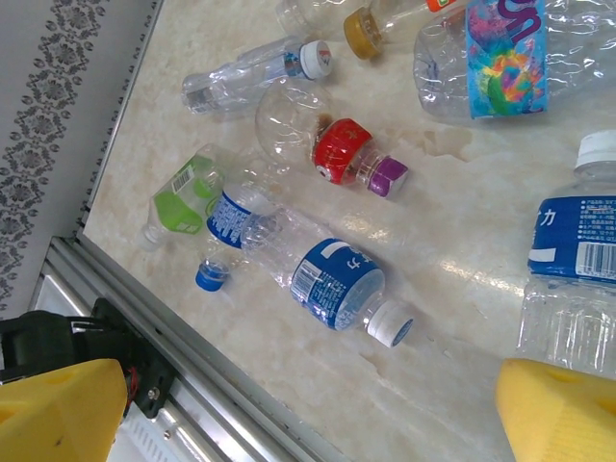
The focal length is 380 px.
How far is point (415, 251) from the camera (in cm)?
31.1
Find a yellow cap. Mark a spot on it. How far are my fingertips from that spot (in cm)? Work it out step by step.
Where the fingertips would meet: at (310, 378), depth ≈ 9.3 cm
Yellow cap: at (362, 33), depth ≈ 32.6 cm
Ahead = object depth - fingertip depth = 32.6 - 9.3 = 23.3 cm
Right of the fingertips ≈ 4.6 cm
Down from the fingertips ≈ -21.1 cm
Straight-line distance = √(ahead² + right² + down²) = √(23.3² + 4.6² + (-21.1)²) = 31.8 cm
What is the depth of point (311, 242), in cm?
32.2
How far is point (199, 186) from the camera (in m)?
0.389
